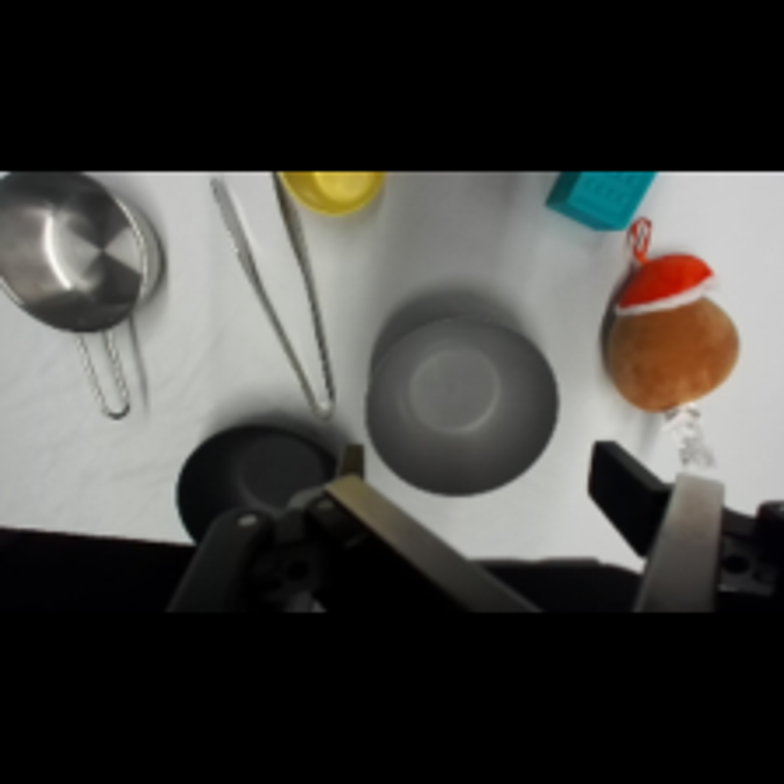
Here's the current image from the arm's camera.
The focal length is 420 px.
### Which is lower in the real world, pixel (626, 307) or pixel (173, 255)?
Pixel (173, 255)

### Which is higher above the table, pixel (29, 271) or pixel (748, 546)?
Pixel (748, 546)

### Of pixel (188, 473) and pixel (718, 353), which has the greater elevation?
Pixel (718, 353)

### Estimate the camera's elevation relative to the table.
0.418 m

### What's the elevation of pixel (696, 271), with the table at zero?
0.039 m

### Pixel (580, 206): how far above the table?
0.049 m

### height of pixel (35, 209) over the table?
0.018 m

